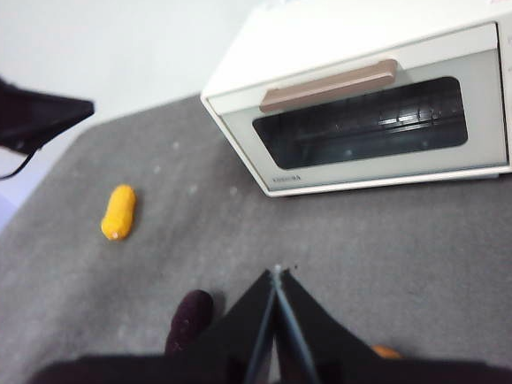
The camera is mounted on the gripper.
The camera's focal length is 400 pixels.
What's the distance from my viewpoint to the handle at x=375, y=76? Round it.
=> From the viewpoint of this photo, the handle at x=375, y=76 is 35 cm away.
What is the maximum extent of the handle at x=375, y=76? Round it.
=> At its longest, the handle at x=375, y=76 measures roughly 13 cm.
